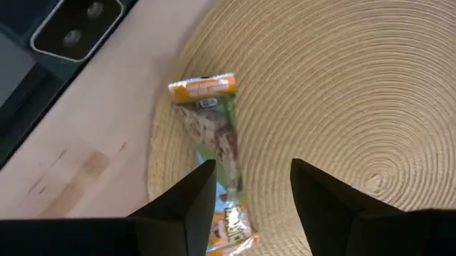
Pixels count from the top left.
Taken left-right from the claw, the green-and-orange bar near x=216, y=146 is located 19 millimeters left.
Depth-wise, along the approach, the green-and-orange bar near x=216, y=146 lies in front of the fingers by 40 millimeters.
